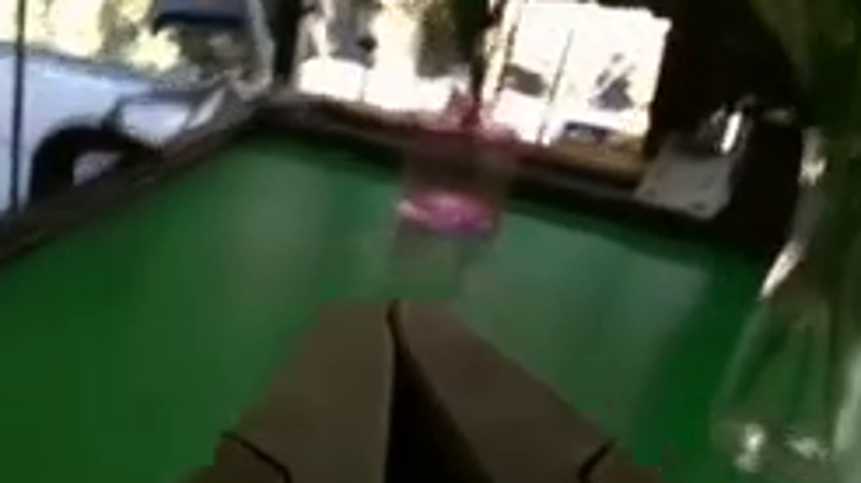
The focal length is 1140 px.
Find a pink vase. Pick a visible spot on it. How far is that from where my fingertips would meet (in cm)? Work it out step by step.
Where the fingertips would meet: pixel (386, 353), depth ≈ 11.0 cm
Pink vase: pixel (460, 166), depth ≈ 69.0 cm
Forward = object depth - fingertip depth = 69.0 - 11.0 = 58.0 cm
Right of the fingertips ≈ 9.9 cm
Down from the fingertips ≈ -1.2 cm
Distance = sqrt(forward^2 + right^2 + down^2) = sqrt(58.0^2 + 9.9^2 + (-1.2)^2) = 58.9 cm
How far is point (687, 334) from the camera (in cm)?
59.3
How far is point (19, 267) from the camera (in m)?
0.576
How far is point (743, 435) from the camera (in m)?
0.481
